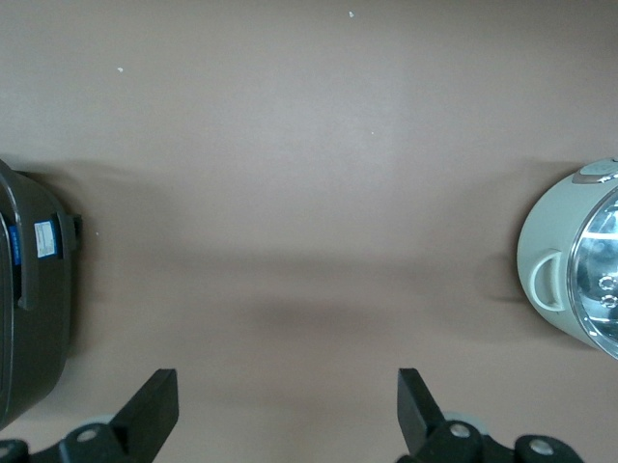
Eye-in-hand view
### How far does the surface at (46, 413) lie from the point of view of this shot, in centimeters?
61.1 cm

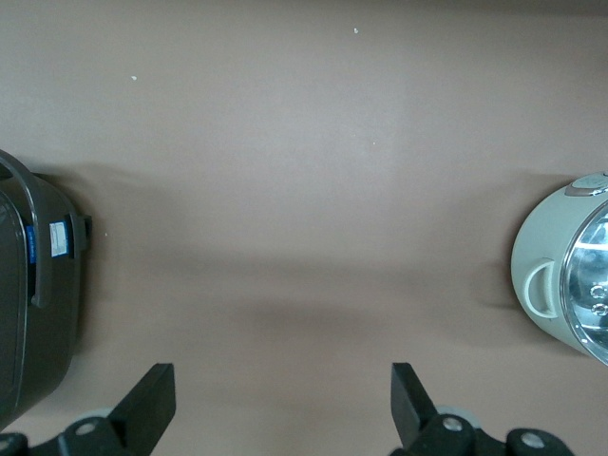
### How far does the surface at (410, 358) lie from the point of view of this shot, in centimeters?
58.4 cm

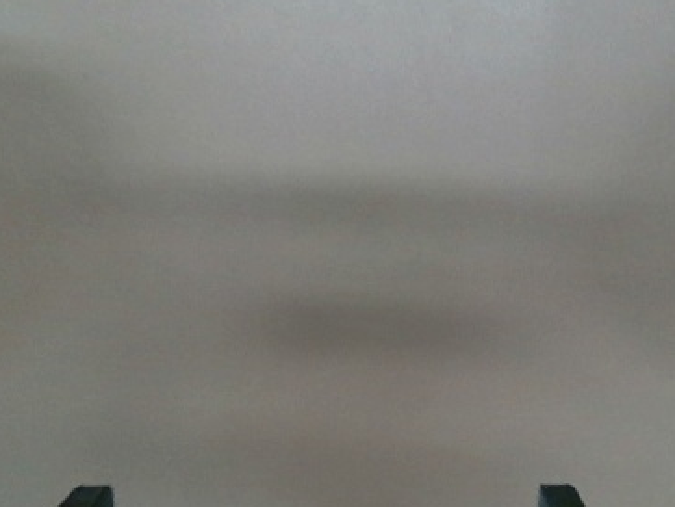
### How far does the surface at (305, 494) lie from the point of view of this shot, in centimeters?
58.5 cm

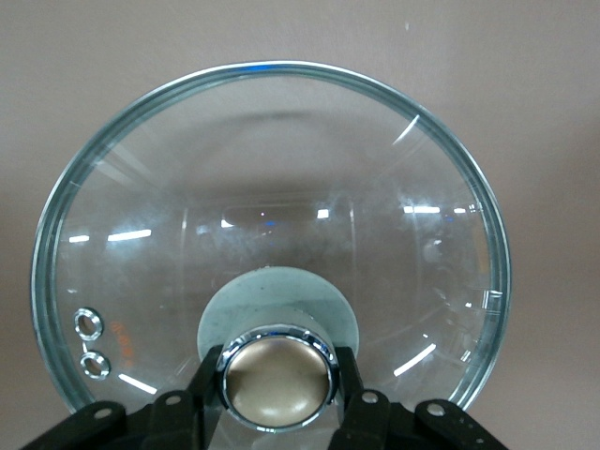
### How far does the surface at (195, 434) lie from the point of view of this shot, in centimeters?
9.4 cm

